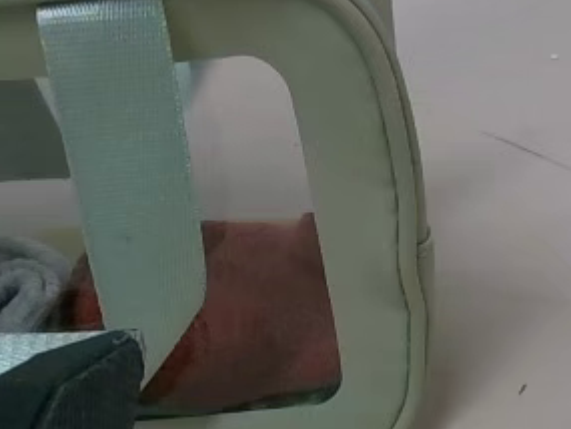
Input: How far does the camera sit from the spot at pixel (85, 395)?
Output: 3.2in
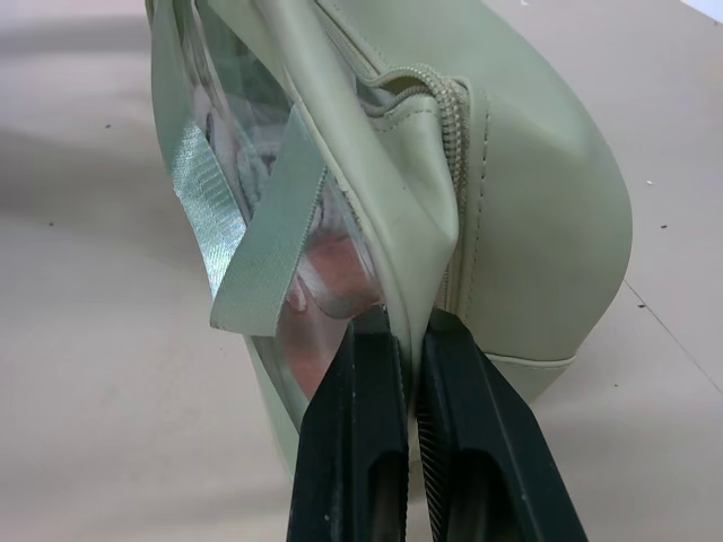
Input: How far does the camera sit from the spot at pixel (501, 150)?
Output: 3.6in
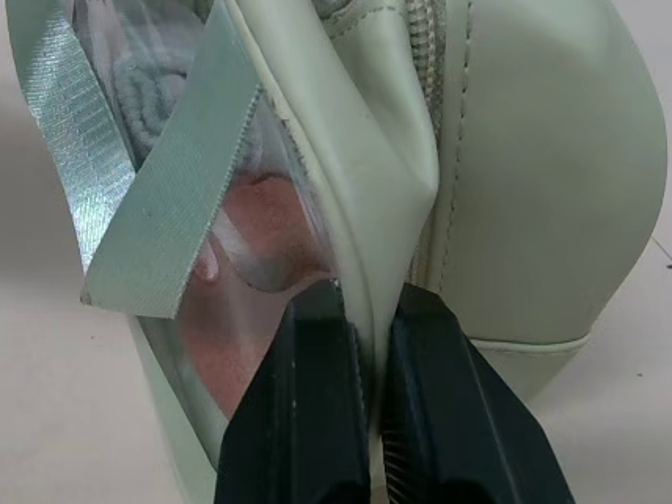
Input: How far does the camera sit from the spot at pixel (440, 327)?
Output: 2.9in
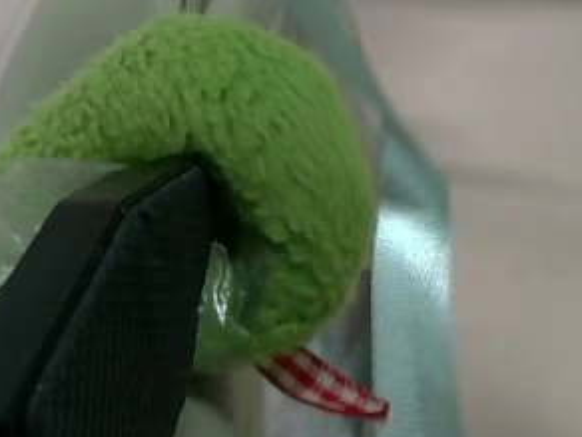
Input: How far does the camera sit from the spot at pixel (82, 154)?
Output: 4.0in
